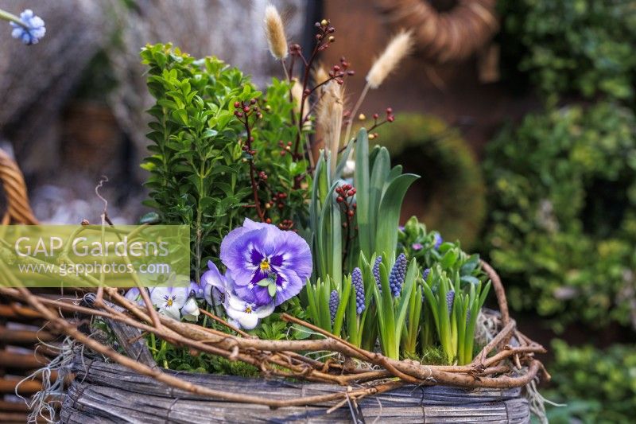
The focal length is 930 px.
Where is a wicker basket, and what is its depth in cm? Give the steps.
Position in the image: (188, 407)
Endpoints: (67, 398), (529, 410)
Size in the image = √((529 − 67)² + (410 − 398)²) = 462 px
Physical size ≈ 36.0 cm
Depth = focal length × physical size / size in the image = 930 × 36.0 / 462 = 72.5 cm
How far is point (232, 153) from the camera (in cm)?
83.5
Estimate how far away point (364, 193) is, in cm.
85.2
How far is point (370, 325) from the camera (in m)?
0.814
